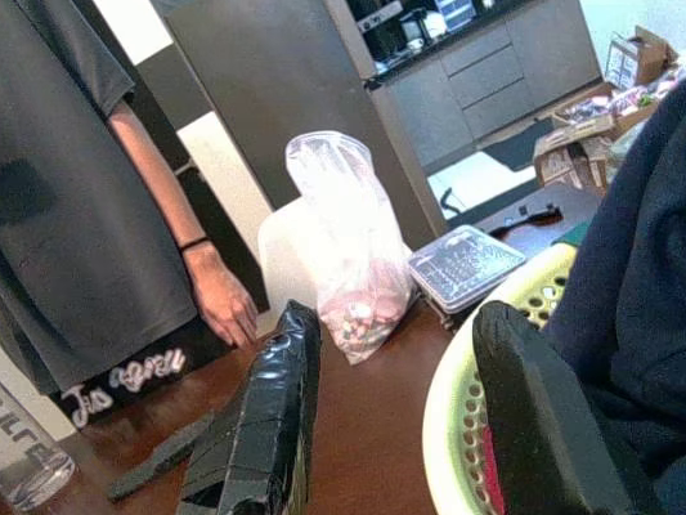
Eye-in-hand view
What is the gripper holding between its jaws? Nothing
Which one is deeper in the image, the surface at column 404, row 361 or the surface at column 234, row 362? the surface at column 234, row 362
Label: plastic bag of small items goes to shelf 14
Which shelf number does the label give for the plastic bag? The label says the plastic bag goes to shelf 14.
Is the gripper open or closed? The gripper is open.
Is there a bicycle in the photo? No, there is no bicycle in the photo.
